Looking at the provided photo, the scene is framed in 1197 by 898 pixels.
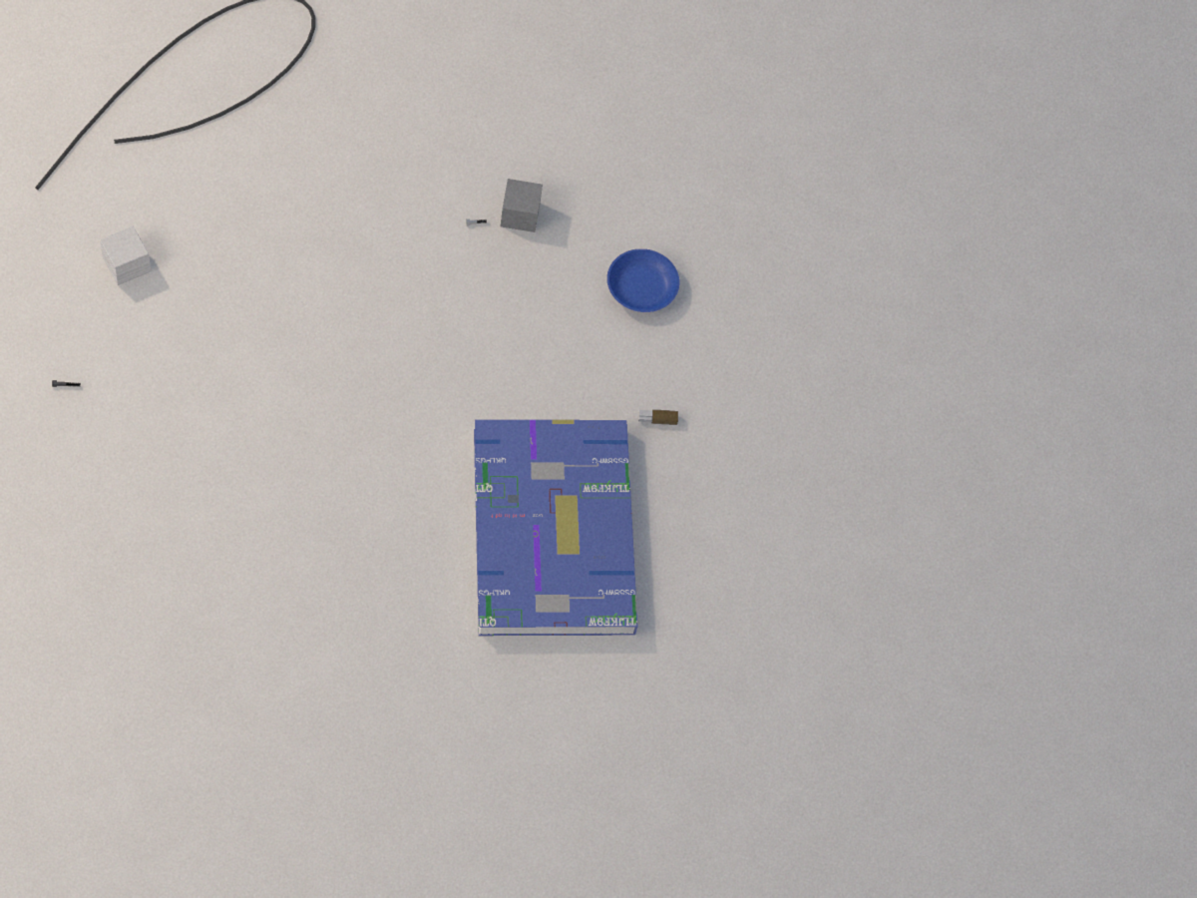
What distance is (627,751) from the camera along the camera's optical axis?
273.8 centimetres

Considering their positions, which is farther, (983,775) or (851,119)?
(851,119)

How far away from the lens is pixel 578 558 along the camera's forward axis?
280.4 centimetres

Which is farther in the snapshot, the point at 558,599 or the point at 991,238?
the point at 991,238

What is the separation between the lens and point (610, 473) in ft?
9.361

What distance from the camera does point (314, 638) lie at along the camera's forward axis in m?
2.762

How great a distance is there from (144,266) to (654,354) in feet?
1.921

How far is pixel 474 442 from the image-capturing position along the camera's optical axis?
2881mm

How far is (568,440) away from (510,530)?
12.8 centimetres

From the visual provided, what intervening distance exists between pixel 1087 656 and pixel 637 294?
0.651 metres

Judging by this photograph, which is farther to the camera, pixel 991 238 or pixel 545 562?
pixel 991 238

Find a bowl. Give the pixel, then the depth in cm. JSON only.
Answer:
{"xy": [642, 280], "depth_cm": 298.9}

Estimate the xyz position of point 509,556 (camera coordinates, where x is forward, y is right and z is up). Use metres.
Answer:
(2.798, -0.096, -0.116)

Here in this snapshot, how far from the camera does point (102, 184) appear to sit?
9.793ft

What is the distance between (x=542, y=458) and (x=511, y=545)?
111 mm

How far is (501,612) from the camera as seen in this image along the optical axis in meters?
2.768

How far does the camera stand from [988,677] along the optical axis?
281.3cm

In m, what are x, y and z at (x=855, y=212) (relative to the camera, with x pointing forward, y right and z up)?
(3.063, 0.304, 0.280)
